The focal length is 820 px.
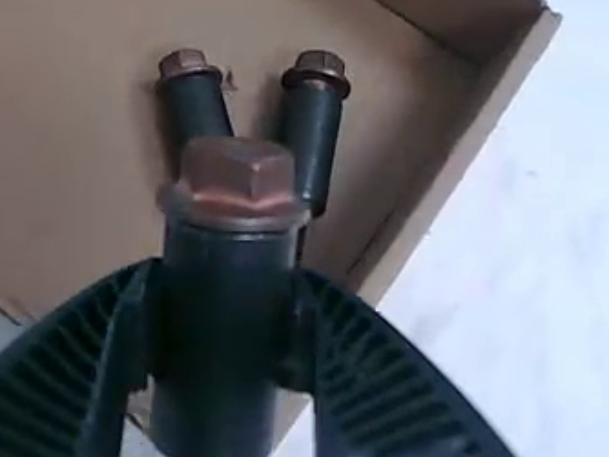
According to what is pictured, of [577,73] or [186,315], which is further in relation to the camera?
[577,73]

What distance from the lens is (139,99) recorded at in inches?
9.79

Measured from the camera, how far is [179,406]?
0.125m

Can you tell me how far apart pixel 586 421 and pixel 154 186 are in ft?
0.459

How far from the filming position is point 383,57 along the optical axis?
10.48 inches

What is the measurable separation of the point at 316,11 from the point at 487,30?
55mm

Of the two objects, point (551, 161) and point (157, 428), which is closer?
point (157, 428)

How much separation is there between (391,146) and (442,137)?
0.055ft

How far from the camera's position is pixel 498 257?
25.5 centimetres

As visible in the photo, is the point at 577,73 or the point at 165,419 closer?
the point at 165,419

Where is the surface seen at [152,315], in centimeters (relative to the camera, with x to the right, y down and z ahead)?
(-2.3, 1.3, 12.2)

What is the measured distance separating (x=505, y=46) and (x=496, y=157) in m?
0.035

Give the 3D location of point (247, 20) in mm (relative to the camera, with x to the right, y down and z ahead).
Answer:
(-19, -68, 263)

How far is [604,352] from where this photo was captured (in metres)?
0.252

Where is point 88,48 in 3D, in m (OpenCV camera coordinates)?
(-0.068, -0.057, 0.251)

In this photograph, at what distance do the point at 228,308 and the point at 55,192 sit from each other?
134 mm

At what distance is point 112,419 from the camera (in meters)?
0.104

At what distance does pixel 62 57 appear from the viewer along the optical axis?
24.9 cm

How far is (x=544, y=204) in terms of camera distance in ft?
0.863

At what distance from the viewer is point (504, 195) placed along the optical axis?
0.262 metres

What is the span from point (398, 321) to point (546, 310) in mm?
45
